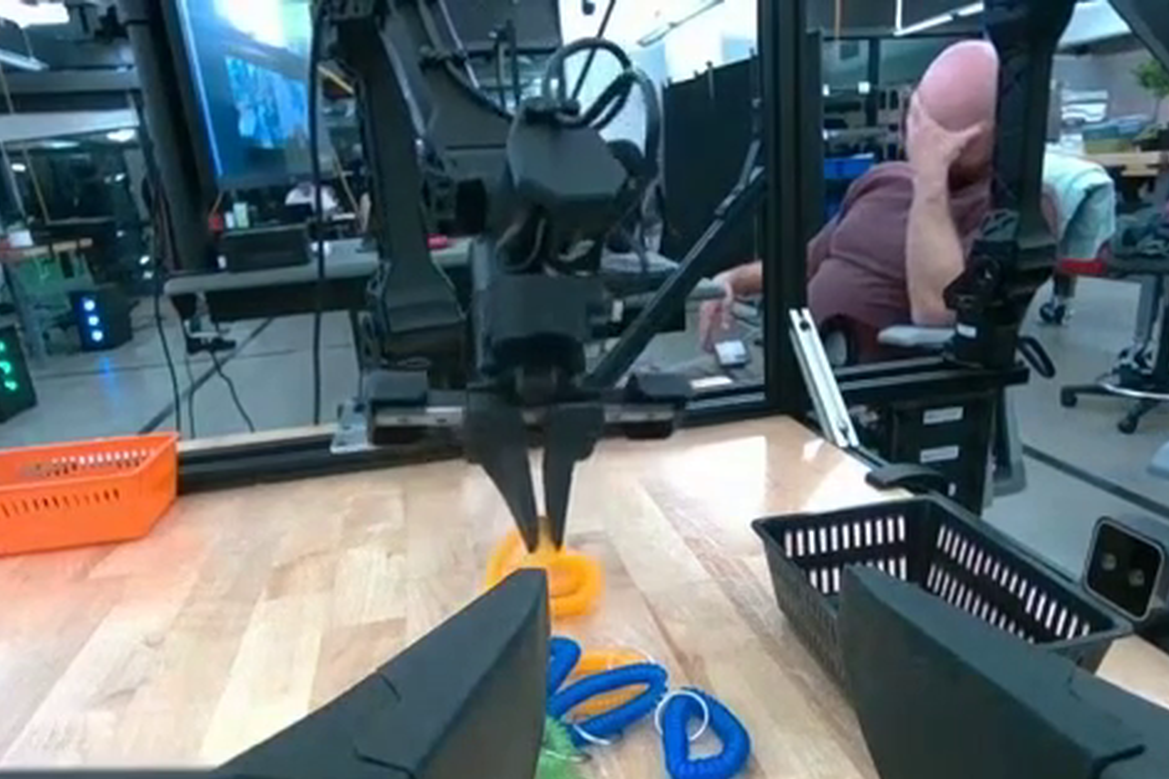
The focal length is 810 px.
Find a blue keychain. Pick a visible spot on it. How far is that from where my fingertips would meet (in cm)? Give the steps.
Where the fingertips would meet: at (686, 595), depth ≈ 11.0 cm
Blue keychain: at (696, 770), depth ≈ 33.1 cm
Forward = object depth - fingertip depth = 33.1 - 11.0 = 22.1 cm
Right of the fingertips ≈ 2.5 cm
Down from the fingertips ≈ 11.1 cm
Straight-line distance = sqrt(forward^2 + right^2 + down^2) = sqrt(22.1^2 + 2.5^2 + 11.1^2) = 24.9 cm
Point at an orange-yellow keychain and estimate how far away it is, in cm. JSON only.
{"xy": [569, 569], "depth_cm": 48.4}
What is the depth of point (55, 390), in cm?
481.5
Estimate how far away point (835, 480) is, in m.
0.642
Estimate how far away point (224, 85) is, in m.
1.096
